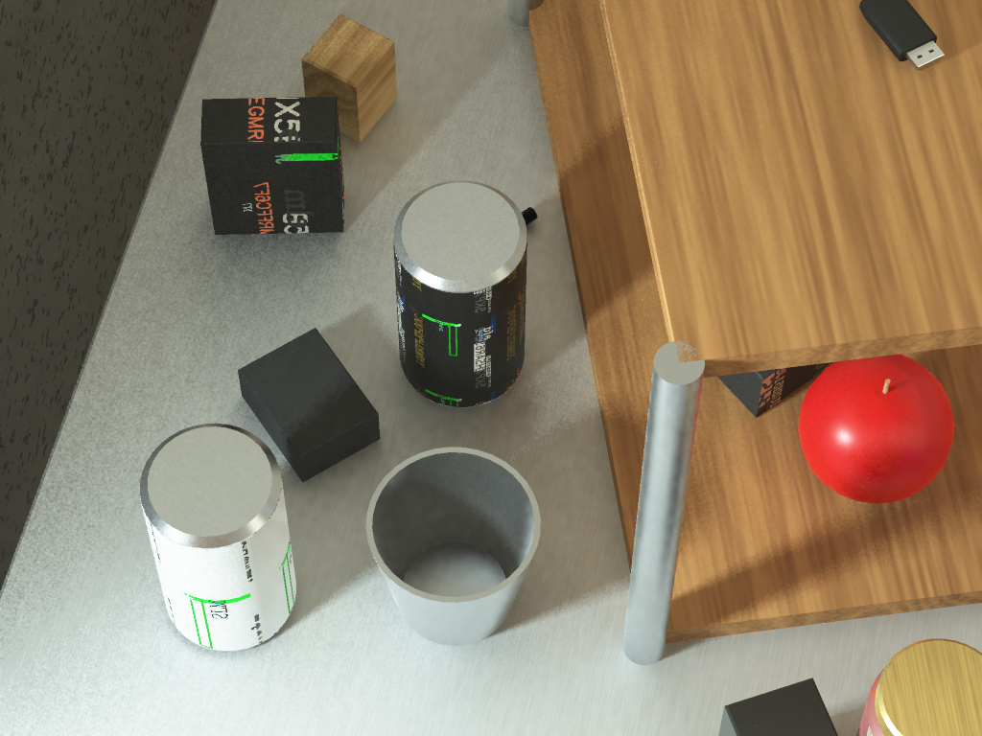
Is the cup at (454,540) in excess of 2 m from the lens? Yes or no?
no
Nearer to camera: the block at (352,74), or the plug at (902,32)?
Pretty sure it's the plug.
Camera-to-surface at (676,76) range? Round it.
Around 1.2 m.
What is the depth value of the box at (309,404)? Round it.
1.4 m.
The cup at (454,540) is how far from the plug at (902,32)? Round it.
Roughly 0.4 m.
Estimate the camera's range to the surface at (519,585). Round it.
About 1.3 m from the camera.
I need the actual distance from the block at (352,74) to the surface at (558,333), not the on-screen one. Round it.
About 0.2 m apart.
